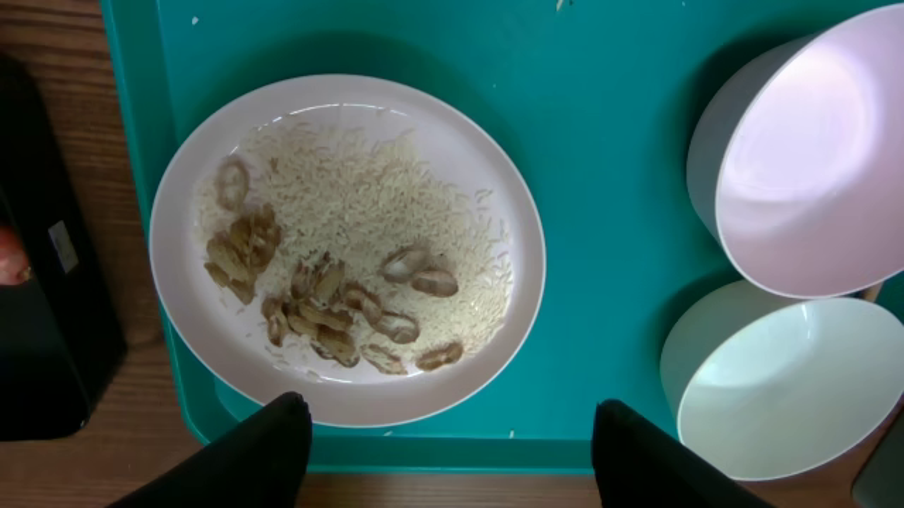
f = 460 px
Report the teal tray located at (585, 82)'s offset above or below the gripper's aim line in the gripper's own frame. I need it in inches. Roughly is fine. The TCP, moving up or down in the gripper frame to center on the teal tray located at (585, 82), needs to go 2 inches up.
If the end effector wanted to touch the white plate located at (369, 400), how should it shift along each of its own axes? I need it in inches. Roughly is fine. Using the gripper's own axes, the move from the fingertips to the white plate located at (369, 400) is 2 inches to the left, 5 inches down and 5 inches forward.
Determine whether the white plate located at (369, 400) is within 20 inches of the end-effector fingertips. yes
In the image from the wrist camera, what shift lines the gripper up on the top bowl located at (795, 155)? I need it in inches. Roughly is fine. Roughly 7 inches to the right and 1 inch up.
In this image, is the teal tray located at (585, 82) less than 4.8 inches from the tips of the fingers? no
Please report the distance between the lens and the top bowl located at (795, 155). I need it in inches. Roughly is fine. About 9 inches.
